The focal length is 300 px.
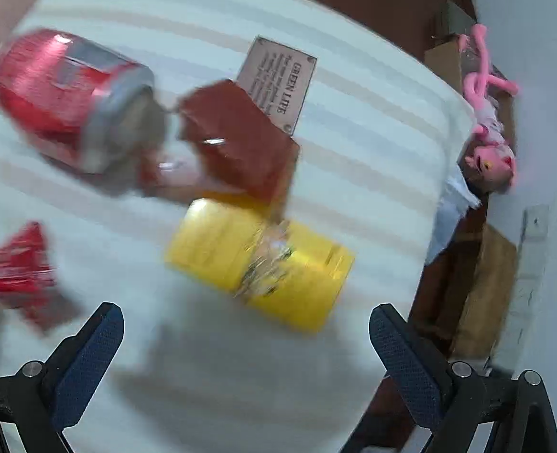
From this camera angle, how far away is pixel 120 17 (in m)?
0.169

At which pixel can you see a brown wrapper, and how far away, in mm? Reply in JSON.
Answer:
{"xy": [239, 140], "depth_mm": 152}

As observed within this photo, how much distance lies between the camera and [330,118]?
0.198 meters

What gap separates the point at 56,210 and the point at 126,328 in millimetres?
90

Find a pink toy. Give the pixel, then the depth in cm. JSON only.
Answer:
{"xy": [487, 126], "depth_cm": 53.2}

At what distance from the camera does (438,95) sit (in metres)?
0.229

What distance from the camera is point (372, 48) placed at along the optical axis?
0.215m

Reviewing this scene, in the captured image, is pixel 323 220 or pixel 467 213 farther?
pixel 467 213

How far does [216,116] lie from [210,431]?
0.201 meters

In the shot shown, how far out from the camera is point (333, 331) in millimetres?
187

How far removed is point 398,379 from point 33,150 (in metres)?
0.244

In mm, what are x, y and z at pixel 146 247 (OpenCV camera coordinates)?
(-79, 13, 165)

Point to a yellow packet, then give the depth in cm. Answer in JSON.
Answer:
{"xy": [258, 265], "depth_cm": 16.8}

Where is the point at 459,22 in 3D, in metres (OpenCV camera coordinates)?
(0.689, -0.724, 0.733)

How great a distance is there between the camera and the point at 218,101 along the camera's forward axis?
0.501 feet

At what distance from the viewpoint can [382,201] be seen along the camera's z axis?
202 millimetres

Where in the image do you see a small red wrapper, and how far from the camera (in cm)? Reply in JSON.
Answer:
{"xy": [19, 270], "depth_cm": 11.9}

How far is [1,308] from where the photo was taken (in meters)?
0.136

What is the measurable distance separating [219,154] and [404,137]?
14.9 cm

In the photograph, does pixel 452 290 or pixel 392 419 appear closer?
pixel 452 290

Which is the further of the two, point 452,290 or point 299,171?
point 452,290
